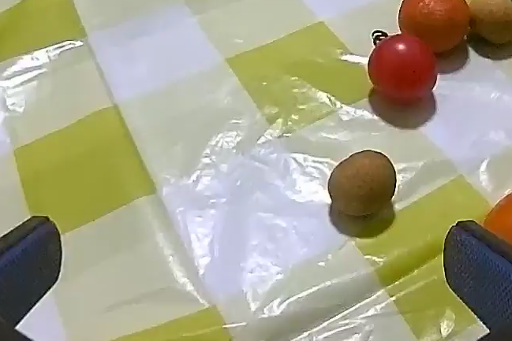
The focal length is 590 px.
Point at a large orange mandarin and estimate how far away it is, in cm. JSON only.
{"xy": [434, 12], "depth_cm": 25.4}
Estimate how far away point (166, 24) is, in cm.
30.4
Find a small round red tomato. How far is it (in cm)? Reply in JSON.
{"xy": [403, 64], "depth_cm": 23.9}
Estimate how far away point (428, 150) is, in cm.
23.3
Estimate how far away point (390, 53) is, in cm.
24.1
